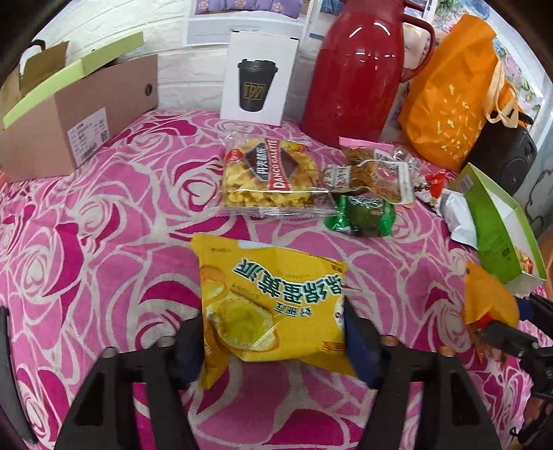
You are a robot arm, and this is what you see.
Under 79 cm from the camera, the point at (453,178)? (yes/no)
yes
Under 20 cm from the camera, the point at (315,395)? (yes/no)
yes
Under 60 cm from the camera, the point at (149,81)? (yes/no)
yes
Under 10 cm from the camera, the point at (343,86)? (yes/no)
no
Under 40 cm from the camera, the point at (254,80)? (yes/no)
yes
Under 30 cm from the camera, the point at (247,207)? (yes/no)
yes
